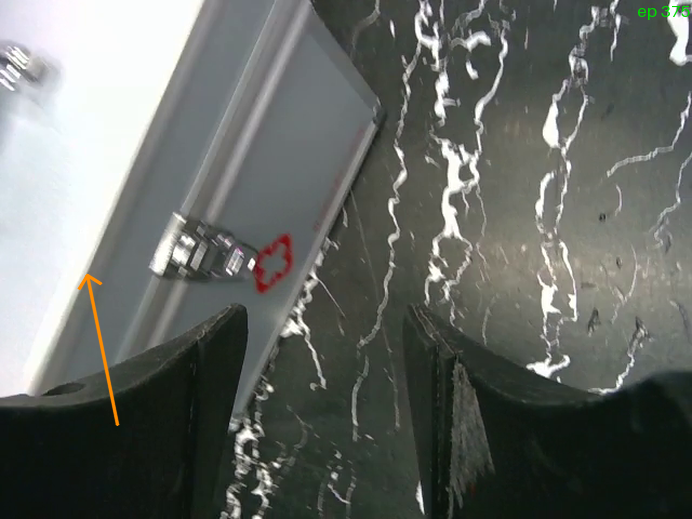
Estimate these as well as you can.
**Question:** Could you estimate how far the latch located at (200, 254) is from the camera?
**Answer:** 19.1 centimeters

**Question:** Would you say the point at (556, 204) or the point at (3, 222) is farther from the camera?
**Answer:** the point at (556, 204)

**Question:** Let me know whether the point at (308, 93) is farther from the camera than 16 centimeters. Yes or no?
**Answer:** yes

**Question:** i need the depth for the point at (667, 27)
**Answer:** 22.9 centimeters

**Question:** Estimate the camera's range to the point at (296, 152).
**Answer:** 22.9 centimeters

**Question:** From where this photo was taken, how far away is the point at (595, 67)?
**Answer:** 24.1 centimeters

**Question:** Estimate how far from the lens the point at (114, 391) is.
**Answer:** 7.0 centimeters

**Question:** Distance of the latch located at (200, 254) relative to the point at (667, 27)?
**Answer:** 27.3 centimeters

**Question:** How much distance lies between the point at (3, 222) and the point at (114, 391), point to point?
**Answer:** 15.9 centimeters

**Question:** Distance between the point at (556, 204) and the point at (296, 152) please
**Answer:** 14.9 centimeters

